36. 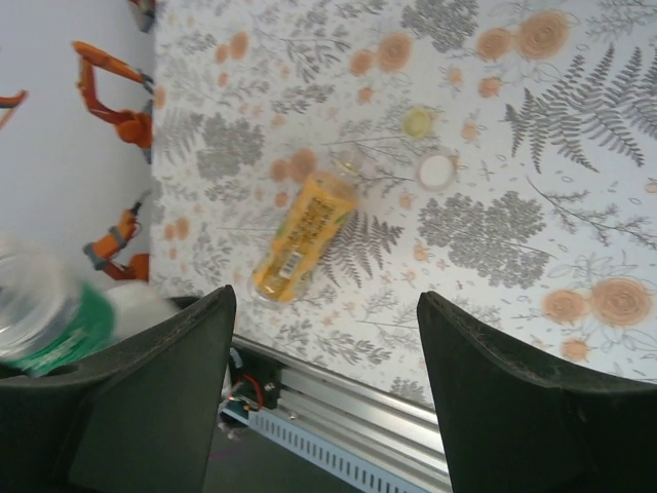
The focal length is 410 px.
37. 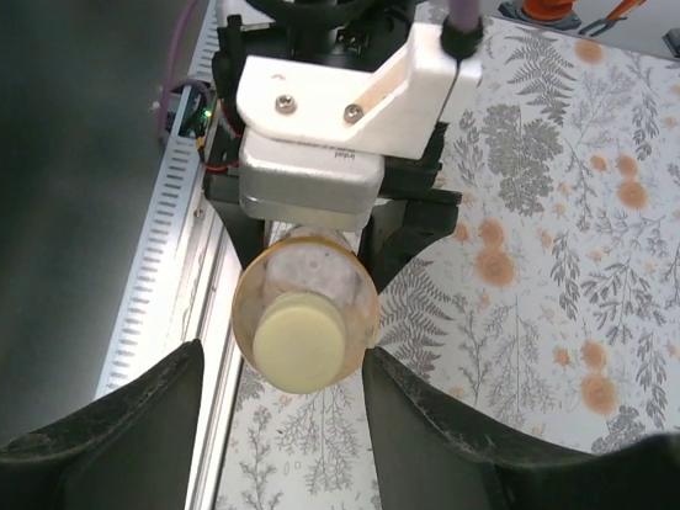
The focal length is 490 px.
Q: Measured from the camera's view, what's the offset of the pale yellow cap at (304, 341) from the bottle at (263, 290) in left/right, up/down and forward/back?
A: 1.5 cm to the right, then 1.6 cm down, then 3.0 cm back
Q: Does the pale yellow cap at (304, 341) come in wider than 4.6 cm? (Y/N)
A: N
